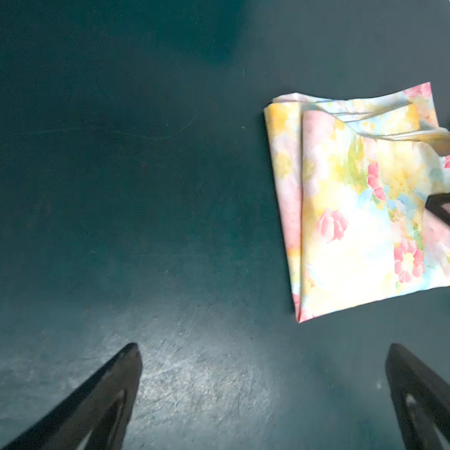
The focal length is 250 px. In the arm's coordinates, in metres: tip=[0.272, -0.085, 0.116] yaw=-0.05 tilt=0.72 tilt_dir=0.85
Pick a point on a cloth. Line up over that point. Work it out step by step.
Cloth: at (365, 153)
Going straight down, the gripper lands at: (190, 301)
Offset right in the picture ≈ 0.168 m
Offset up in the picture ≈ 0.125 m
Picture right, in the arm's axes = (cos(yaw), sin(yaw)) = (cos(-0.05), sin(-0.05)) = (0.999, -0.050)
Picture up, in the arm's axes = (-sin(yaw), cos(yaw)) = (0.050, 0.999)
Move = offset right × picture right + offset up × picture up = 0.168 × (0.999, -0.050) + 0.125 × (0.050, 0.999) = (0.174, 0.116) m
Target = tip + move = (0.272, -0.085) + (0.174, 0.116) = (0.446, 0.031) m
Length of the move = √(0.174² + 0.116²) = 0.209 m
Lined up before moving (within 0.02 m)? 0.209 ≥ 0.02, so no
